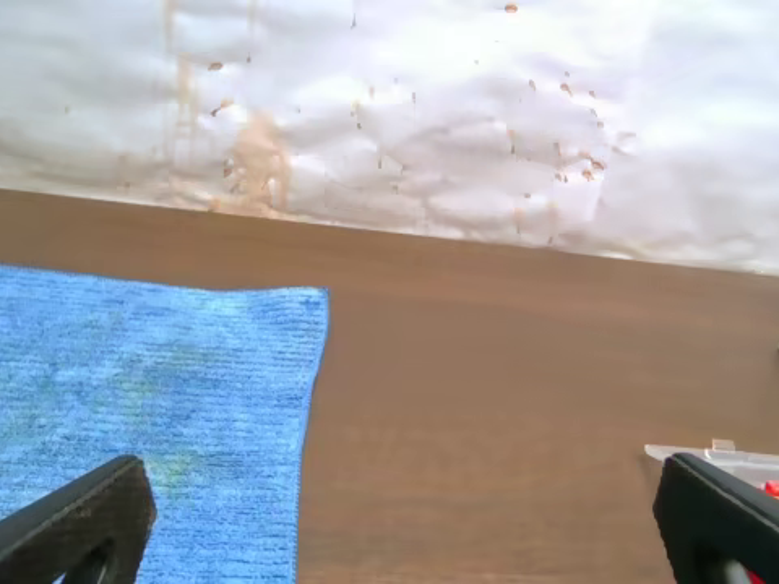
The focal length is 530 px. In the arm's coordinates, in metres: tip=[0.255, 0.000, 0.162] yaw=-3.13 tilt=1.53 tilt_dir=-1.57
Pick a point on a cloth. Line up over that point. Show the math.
Cloth: at (57, 370)
Where the gripper would land: below the image
Error right in the image ≈ -0.217 m
Error up in the image ≈ 0.200 m
Image right, in the arm's axes = (cos(yaw), sin(yaw)) = (cos(-3.13), sin(-3.13)) = (-1.000, -0.012)
Image up, in the arm's axes = (-sin(yaw), cos(yaw)) = (0.012, -1.000)
Move = error right * image right + error up * image up = -0.217 * (-1.000, -0.012) + 0.200 * (0.012, -1.000) = (0.219, -0.197) m
Target = tip + move = (0.255, 0.000) + (0.219, -0.197) = (0.474, -0.197) m
Distance to move = sqrt(0.219^2 + (-0.197)^2) = 0.295 m
Lined up already (within 0.02 m)? 0.295 >= 0.02, so no
